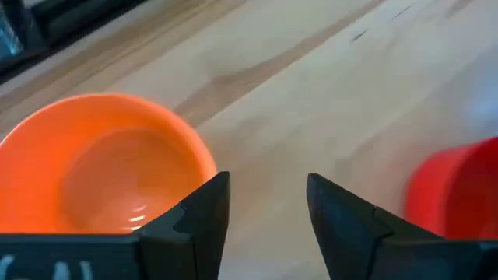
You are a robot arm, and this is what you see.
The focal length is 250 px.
Looking at the image, how far left or right of the fingertips is the orange mini bowl at pixel (x=106, y=159)?

left by 0.107 m

If we only count the gripper's forward direction, how far is the orange mini bowl at pixel (x=106, y=159) from the fingertips?

approximately 0.057 m

